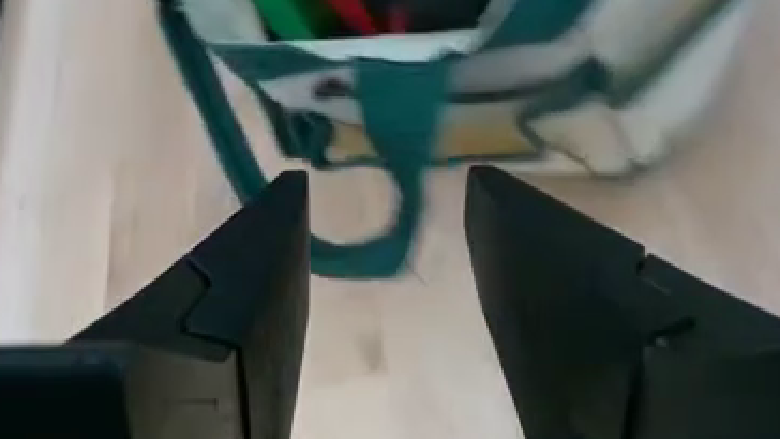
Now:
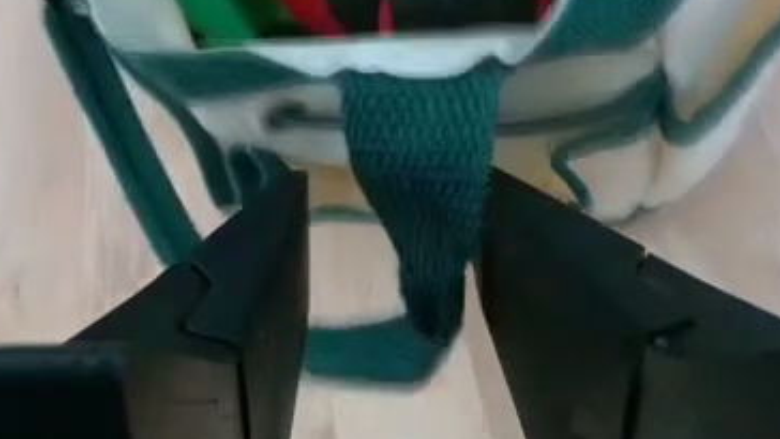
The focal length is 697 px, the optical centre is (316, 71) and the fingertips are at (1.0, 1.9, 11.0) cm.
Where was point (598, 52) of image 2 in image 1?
[536, 44]
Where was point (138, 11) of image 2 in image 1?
[223, 11]
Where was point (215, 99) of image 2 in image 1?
[270, 80]
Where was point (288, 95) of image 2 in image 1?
[326, 73]
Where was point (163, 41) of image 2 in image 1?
[241, 34]
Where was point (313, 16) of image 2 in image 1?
[350, 10]
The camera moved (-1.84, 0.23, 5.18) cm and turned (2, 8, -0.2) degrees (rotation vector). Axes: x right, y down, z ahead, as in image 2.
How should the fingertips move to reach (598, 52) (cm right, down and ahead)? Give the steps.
In image 1: (536, 44)
Lens distortion: small
Corrected for the turn = (536, 44) rotated by (-2, -8, 0.2) degrees = (433, 69)
Disparity in x = 433 - 598 = -165 px
Pixels from centre = 433 - 316 = 117 px
Depth = (focal length * move right - pixels from centre * move ahead) / disparity = (697 * (-1.84) - 117 * 5.18) / (-165) = (-1282.48 - 606.06) / (-165) = -1888.54 / (-165) = 11.4 cm
Right of the camera = (x - centre x) * depth / focal length = (598 - 316) * 11.4 / 697 = 4.6 cm
Down from the camera = (y - centre y) * depth / focal length = (52 - 71) * 11.4 / 697 = -0.3 cm
From the fingertips = (right, down, depth) - fingertips = (4.6, -0.3, 11.4) - (1.0, 1.9, 11.0) = (3.6, -2.2, 0.4) cm
Between the fingers? no
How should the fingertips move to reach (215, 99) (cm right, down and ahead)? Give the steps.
In image 1: (270, 80)
Lens distortion: small
Corrected for the turn = (270, 80) rotated by (-2, -8, 0.2) degrees = (171, 104)
Disparity in x = 171 - 215 = -44 px
Pixels from centre = 171 - 316 = -145 px
Depth = (focal length * move right - pixels from centre * move ahead) / disparity = (697 * (-1.84) - (-145) * 5.18) / (-44) = (-1282.48 - (-751.1)) / (-44) = -531.38 / (-44) = 12.1 cm
Right of the camera = (x - centre x) * depth / focal length = (215 - 316) * 12.1 / 697 = -1.8 cm
Down from the camera = (y - centre y) * depth / focal length = (99 - 71) * 12.1 / 697 = 0.5 cm
From the fingertips = (right, down, depth) - fingertips = (-1.8, 0.5, 12.1) - (1.0, 1.9, 11.0) = (-2.8, -1.4, 1.1) cm
Between the fingers? maybe
